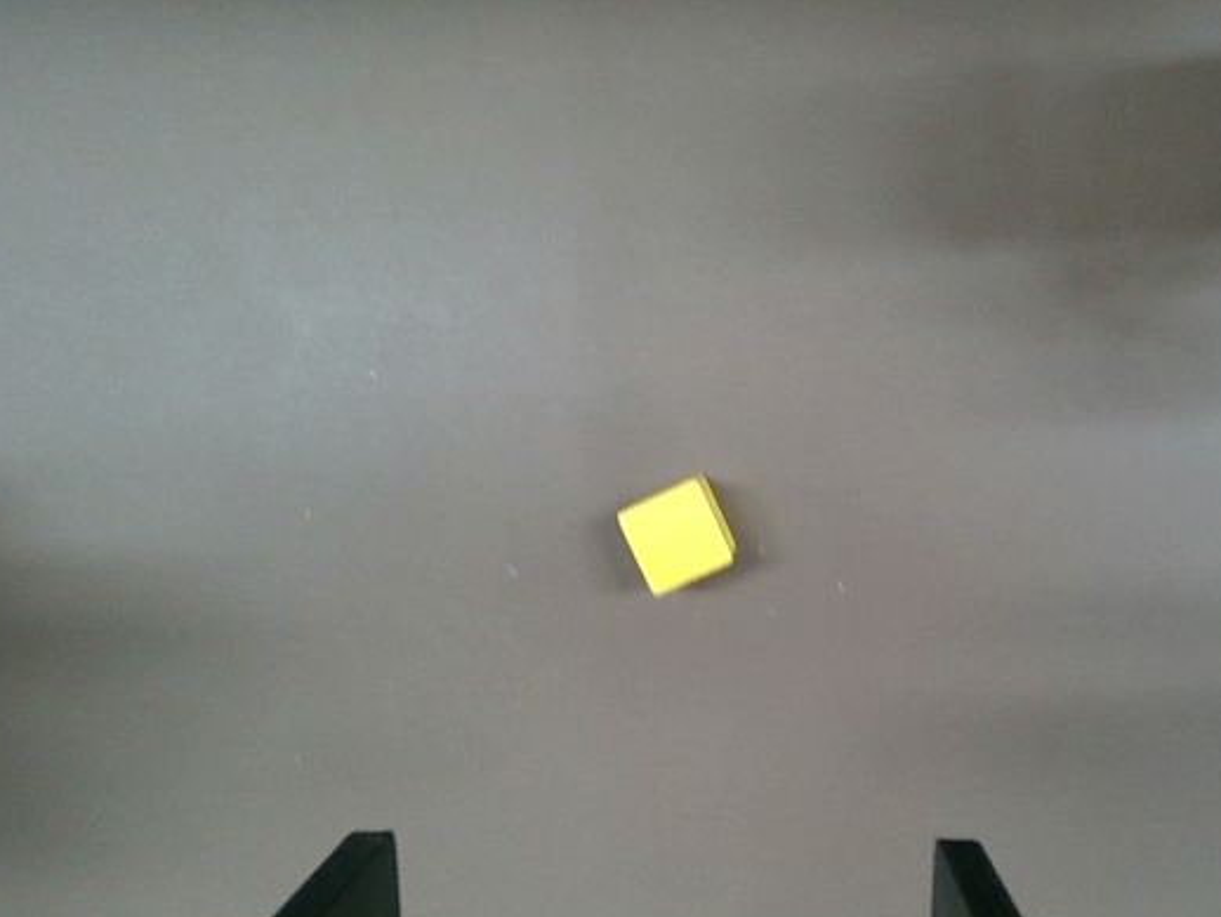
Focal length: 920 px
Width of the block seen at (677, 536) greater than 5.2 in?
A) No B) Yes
A
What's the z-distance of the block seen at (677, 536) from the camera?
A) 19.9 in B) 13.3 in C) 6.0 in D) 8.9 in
A
